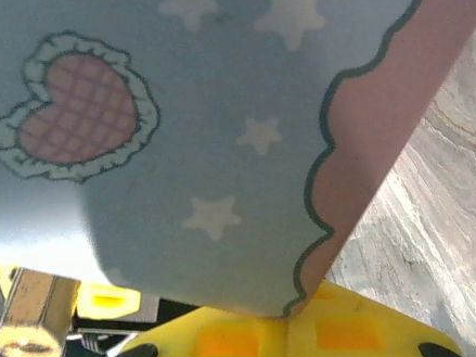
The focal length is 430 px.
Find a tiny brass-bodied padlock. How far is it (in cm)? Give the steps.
Position in the image: (30, 320)
Endpoints: (4, 312), (71, 329)
Span in the image = sqrt((71 - 4)^2 + (329 - 312)^2) = 69 px
Real span ≈ 1.4 cm
Depth = focal length * real span / span in the image = 430 * 1.4 / 69 = 8.7 cm
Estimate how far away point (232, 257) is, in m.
0.06
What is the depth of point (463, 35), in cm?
5.6
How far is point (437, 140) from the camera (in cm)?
13.8
